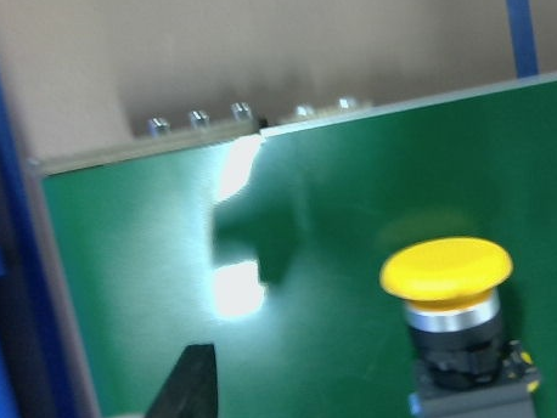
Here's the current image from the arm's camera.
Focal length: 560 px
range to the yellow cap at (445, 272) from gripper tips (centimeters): 3.4
